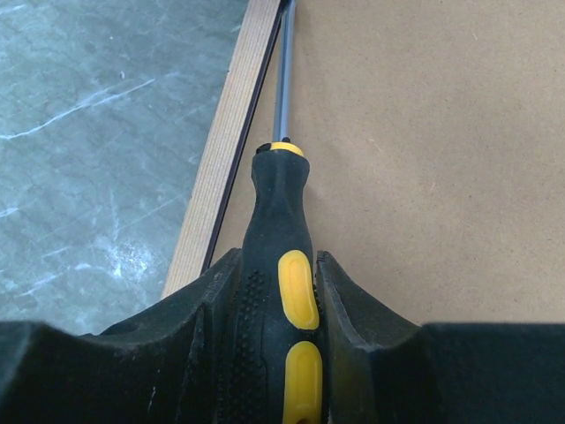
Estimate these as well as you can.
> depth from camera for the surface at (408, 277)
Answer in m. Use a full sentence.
From the lens, the surface at (408, 277) is about 0.175m away.
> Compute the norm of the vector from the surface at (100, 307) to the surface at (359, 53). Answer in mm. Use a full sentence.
From the surface at (100, 307) to the surface at (359, 53) it is 181mm.
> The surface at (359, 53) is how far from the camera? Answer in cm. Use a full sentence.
From where the picture was taken, the surface at (359, 53) is about 18.5cm away.
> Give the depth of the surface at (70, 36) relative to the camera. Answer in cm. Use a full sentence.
From the viewpoint of this photo, the surface at (70, 36) is 21.0cm away.
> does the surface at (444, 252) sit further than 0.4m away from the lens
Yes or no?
no
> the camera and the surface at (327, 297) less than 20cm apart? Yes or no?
yes
